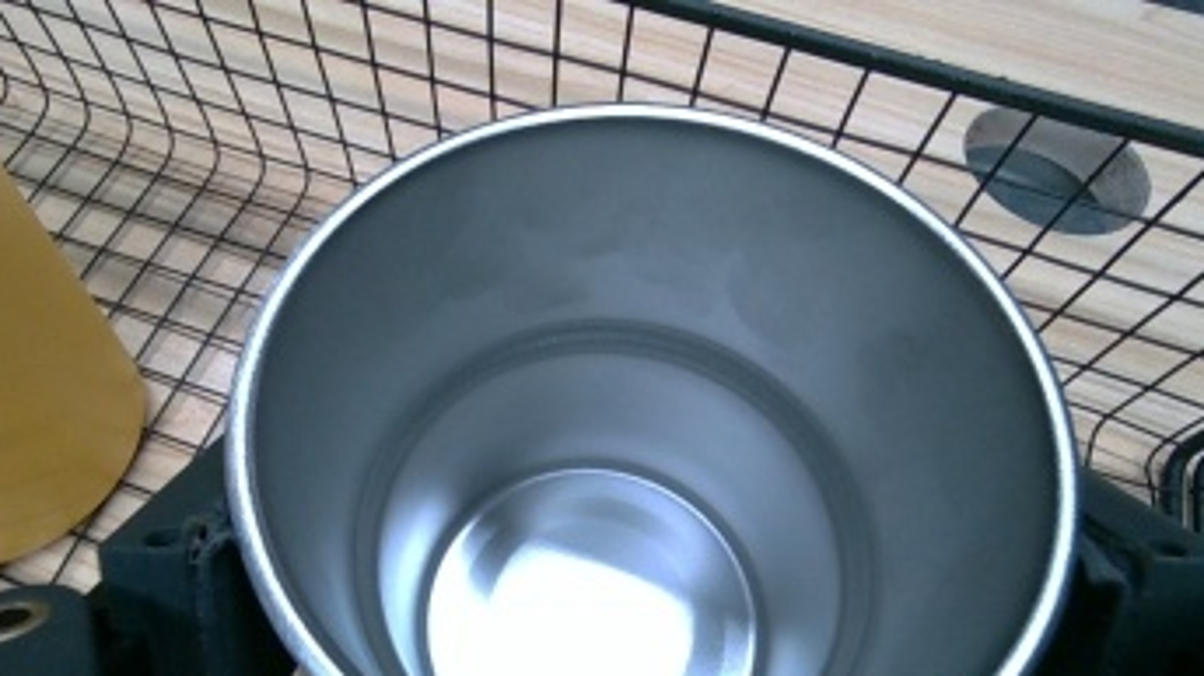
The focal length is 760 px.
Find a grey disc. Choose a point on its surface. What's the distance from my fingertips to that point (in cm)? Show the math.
Where the fingertips would meet: at (611, 478), depth ≈ 11.2 cm
Grey disc: at (1055, 166), depth ≈ 21.1 cm
Ahead = object depth - fingertip depth = 21.1 - 11.2 = 9.9 cm
Right of the fingertips ≈ 13.2 cm
Down from the fingertips ≈ -8.0 cm
Total distance = √(ahead² + right² + down²) = √(9.9² + 13.2² + (-8.0)²) = 18.3 cm
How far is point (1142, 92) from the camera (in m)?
0.223
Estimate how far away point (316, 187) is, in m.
0.197
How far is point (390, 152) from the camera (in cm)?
19.9
